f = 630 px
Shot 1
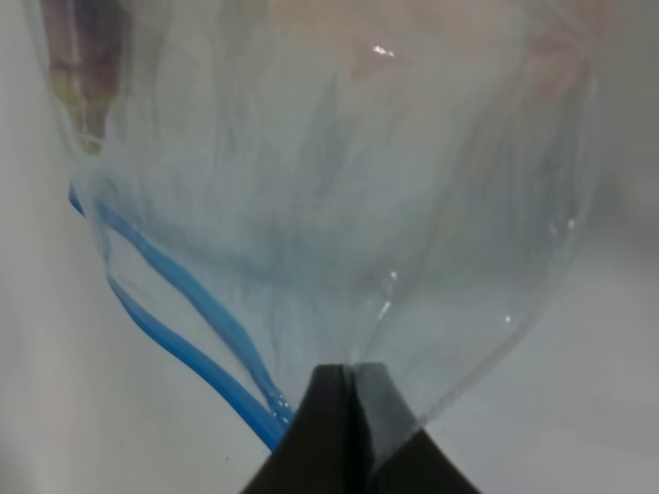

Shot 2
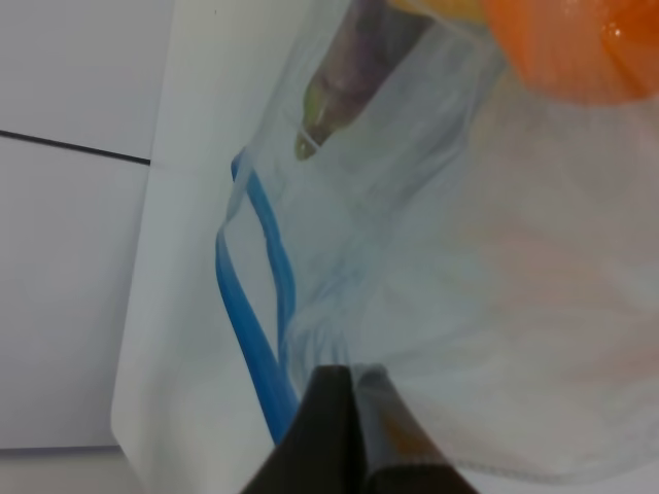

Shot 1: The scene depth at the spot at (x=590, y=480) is 11.7 cm.
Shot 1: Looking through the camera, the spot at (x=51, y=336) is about 35.6 cm away.
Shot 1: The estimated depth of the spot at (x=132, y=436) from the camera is 31.4 cm.
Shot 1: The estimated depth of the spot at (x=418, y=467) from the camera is 8.2 cm.
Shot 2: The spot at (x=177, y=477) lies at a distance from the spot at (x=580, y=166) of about 44.4 cm.
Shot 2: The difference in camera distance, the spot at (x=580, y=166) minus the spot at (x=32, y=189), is -48.7 cm.
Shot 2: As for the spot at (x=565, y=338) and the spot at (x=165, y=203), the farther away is the spot at (x=165, y=203).
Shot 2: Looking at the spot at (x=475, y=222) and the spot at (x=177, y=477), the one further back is the spot at (x=177, y=477).
